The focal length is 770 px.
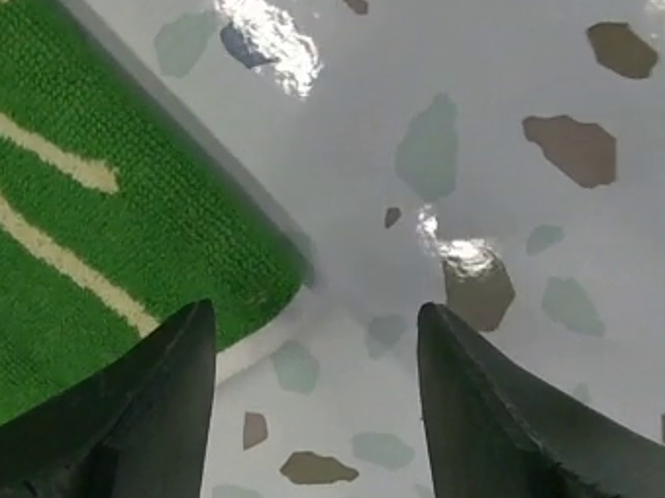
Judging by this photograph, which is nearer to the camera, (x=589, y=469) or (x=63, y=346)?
(x=589, y=469)

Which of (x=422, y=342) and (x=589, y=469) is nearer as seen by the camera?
(x=589, y=469)

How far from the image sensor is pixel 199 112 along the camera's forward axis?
0.534 feet

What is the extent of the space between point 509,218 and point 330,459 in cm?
8.3

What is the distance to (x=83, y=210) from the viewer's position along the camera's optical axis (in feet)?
0.561

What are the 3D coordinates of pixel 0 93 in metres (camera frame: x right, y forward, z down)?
(-0.070, 0.160, -0.033)

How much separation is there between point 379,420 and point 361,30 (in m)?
0.097

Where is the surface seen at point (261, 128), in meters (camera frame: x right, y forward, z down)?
(-0.015, 0.162, -0.025)

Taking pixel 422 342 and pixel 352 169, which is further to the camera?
pixel 352 169

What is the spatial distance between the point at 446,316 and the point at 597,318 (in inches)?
2.04

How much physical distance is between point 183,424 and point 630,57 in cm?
10.1

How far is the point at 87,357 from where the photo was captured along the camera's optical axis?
0.627 feet

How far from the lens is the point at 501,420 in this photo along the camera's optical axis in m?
0.088

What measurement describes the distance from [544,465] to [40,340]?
15.2 cm

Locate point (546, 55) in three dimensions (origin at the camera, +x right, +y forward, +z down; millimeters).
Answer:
(40, 144, -36)

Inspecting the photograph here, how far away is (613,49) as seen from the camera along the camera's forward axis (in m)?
0.141

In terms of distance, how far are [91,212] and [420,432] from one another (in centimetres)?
9.5

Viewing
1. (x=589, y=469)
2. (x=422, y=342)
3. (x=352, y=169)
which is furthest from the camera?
(x=352, y=169)

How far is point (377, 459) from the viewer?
200 mm

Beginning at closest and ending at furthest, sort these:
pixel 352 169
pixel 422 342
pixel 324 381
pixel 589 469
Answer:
1. pixel 589 469
2. pixel 422 342
3. pixel 352 169
4. pixel 324 381

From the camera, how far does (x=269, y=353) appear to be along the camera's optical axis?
0.624ft

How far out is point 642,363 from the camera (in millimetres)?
171

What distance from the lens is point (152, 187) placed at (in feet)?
0.543
